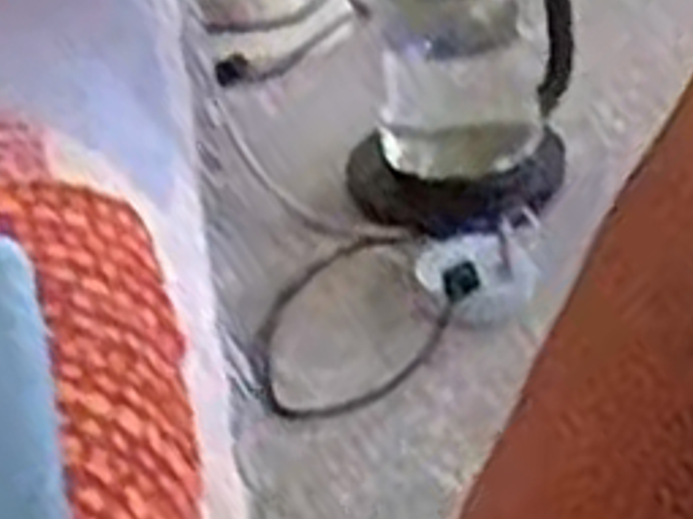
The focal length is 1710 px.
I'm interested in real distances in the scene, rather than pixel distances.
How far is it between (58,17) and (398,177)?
0.620 m

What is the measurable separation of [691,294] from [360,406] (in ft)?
3.118

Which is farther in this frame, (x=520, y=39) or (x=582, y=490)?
(x=520, y=39)

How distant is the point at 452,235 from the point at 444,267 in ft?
0.150

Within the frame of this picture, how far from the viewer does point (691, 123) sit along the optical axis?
1.302 ft

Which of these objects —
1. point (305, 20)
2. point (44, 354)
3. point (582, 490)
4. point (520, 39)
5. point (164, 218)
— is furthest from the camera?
point (305, 20)

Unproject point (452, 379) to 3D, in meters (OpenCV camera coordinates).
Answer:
(0.084, 0.095, 1.356)

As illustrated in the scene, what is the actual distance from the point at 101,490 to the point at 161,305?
0.179 m

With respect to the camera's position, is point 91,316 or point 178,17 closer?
point 91,316

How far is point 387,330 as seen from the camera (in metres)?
1.393

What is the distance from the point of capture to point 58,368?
2.200ft

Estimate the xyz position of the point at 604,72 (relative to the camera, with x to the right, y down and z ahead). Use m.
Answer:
(0.260, -0.189, 1.711)

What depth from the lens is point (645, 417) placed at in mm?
403

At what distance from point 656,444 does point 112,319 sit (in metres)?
0.376

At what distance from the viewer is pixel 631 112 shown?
1.728 meters

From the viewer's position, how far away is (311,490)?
50.55 inches

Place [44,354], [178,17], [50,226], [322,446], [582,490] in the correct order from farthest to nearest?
[322,446]
[178,17]
[50,226]
[44,354]
[582,490]

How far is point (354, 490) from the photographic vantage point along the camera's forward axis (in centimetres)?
128.5

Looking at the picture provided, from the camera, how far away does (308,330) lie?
1410mm

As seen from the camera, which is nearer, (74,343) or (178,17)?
(74,343)

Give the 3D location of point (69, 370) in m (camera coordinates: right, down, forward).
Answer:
(-0.107, 0.043, 0.676)

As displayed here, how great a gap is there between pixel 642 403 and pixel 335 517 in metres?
0.885

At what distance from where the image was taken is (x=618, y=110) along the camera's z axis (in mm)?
1719
